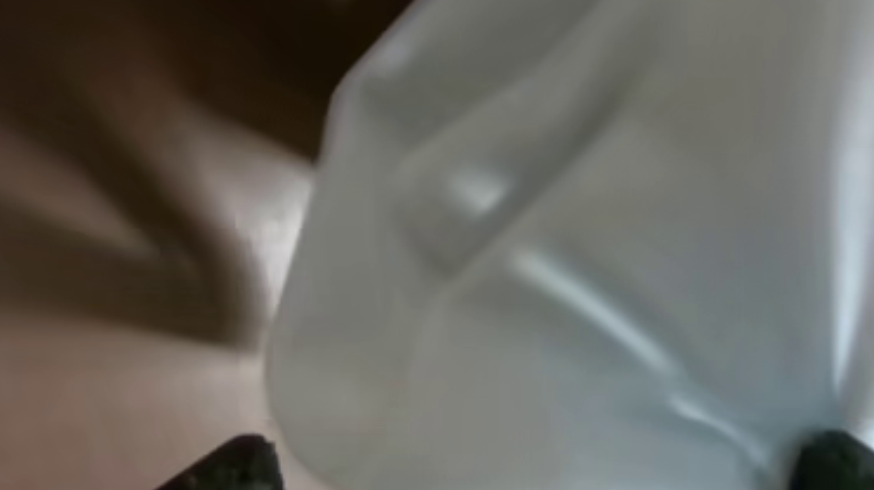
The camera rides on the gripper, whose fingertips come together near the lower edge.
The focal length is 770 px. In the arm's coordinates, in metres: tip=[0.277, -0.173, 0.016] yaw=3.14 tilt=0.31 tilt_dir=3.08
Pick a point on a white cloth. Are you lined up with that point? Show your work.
White cloth: pixel (806, 161)
Spot straight below the gripper: (507, 403)
Error right in the image: about 0.045 m
Error up in the image: about 0.030 m
Image right, in the arm's axes = (cos(yaw), sin(yaw)) = (cos(3.14), sin(3.14)) = (-1.000, 0.002)
Image up, in the arm's axes = (-sin(yaw), cos(yaw)) = (-0.002, -1.000)
Move = error right * image right + error up * image up = 0.045 * (-1.000, 0.002) + 0.030 * (-0.002, -1.000) = (-0.045, -0.030) m
New position = tip + move = (0.277, -0.173) + (-0.045, -0.030) = (0.232, -0.203) m
Distance to move = sqrt((-0.045)^2 + (-0.030)^2) = 0.054 m
Lined up (within 0.02 m)? 0.054 >= 0.02, so no
